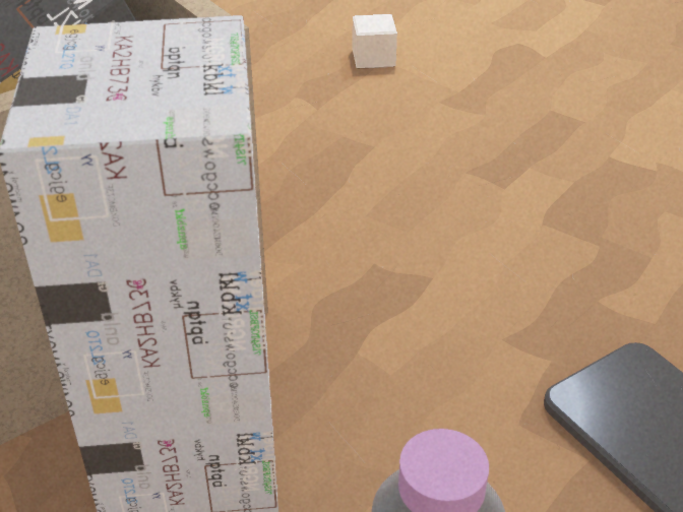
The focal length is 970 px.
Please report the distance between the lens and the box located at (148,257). 0.292 m.
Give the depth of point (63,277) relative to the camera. 0.293 m.
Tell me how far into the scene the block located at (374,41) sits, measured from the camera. 0.712 m.
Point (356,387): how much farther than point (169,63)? 0.190 m.
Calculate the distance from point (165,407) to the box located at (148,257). 0.069 m.
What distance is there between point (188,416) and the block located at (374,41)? 0.436 m.
